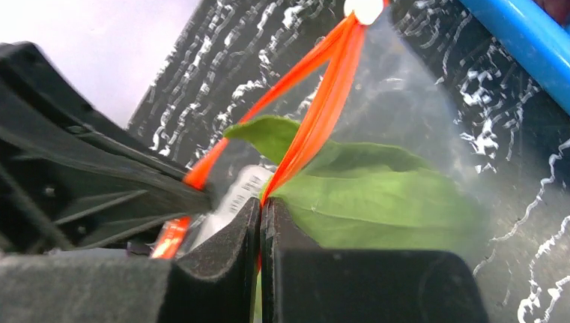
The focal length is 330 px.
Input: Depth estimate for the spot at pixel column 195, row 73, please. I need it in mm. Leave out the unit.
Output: 619
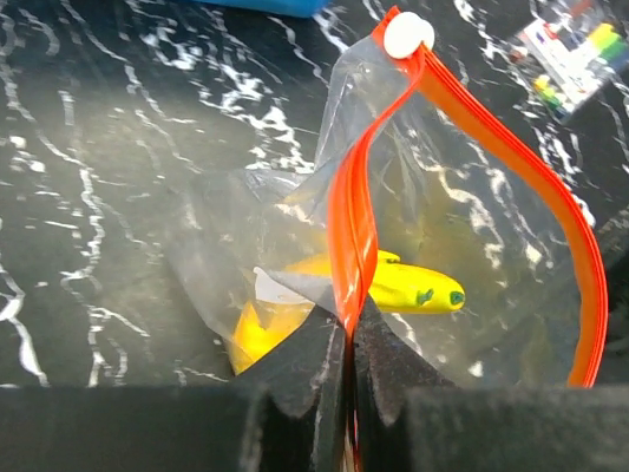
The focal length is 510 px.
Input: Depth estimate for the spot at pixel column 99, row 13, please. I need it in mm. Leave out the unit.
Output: 404
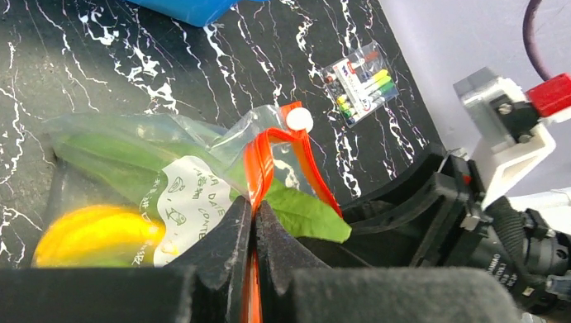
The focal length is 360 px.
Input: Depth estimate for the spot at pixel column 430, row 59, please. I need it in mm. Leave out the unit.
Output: 715
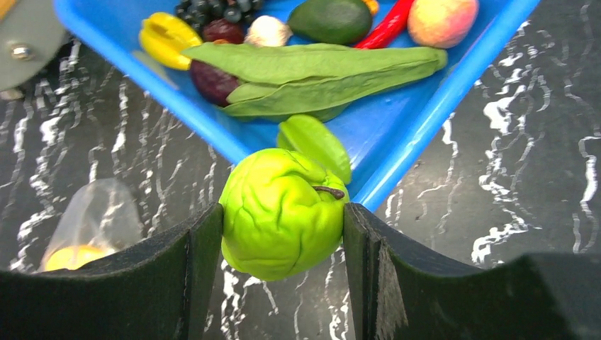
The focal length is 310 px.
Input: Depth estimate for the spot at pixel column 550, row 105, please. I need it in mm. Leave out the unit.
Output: 329
